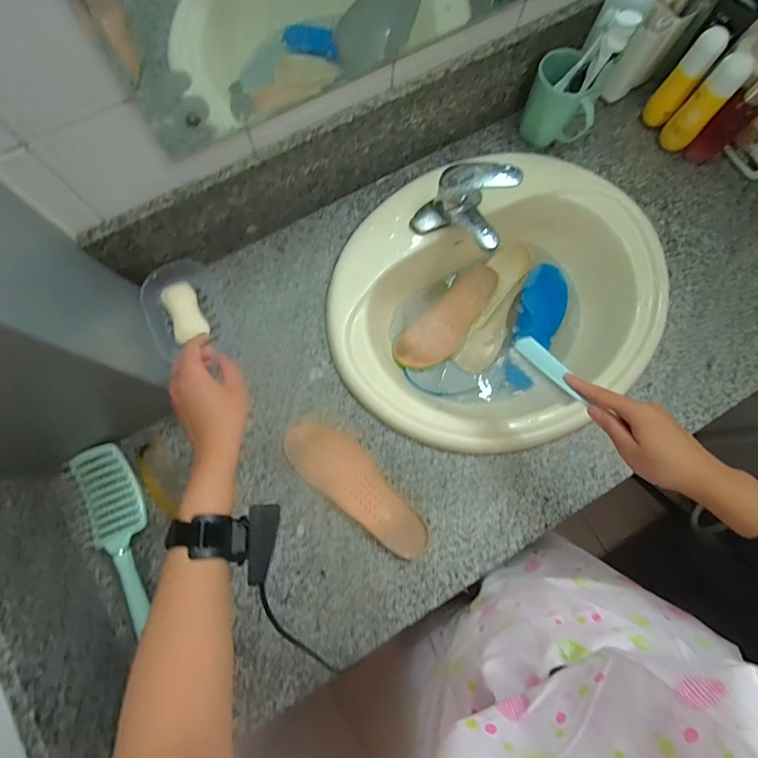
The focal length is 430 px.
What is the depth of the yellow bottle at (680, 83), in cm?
67.2
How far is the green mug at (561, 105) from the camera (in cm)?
66.8
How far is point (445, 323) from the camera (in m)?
0.726
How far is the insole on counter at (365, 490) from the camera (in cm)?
59.0
